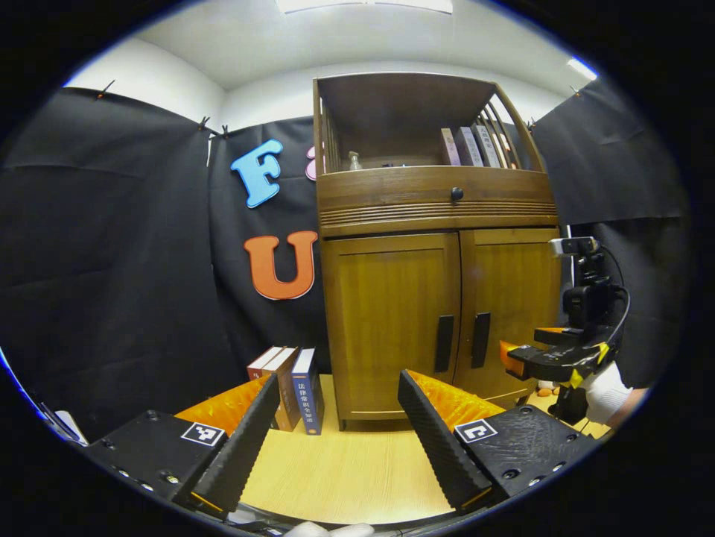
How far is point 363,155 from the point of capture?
2.613 ft

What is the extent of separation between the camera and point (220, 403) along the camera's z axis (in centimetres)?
8.9

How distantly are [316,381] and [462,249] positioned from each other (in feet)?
1.670

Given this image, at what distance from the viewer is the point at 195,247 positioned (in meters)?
0.769

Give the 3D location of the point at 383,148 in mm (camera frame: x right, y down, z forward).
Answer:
(106, -511, 787)

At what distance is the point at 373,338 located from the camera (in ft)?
1.543

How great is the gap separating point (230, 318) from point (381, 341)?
2.558 ft

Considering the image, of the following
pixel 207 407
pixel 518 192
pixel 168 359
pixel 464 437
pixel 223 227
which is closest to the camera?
pixel 464 437

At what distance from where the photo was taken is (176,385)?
1.872 ft

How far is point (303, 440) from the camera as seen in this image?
19.64 inches

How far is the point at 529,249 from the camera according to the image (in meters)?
0.424

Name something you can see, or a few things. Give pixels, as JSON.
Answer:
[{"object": "tabletop", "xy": [345, 477]}]

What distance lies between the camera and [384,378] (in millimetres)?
482

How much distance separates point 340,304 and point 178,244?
684mm

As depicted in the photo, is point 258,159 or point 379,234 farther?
point 258,159

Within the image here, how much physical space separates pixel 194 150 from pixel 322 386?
1230 mm

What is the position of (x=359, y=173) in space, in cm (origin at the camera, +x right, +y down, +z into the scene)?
(0.6, -22.0, 45.1)

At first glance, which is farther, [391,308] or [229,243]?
[229,243]
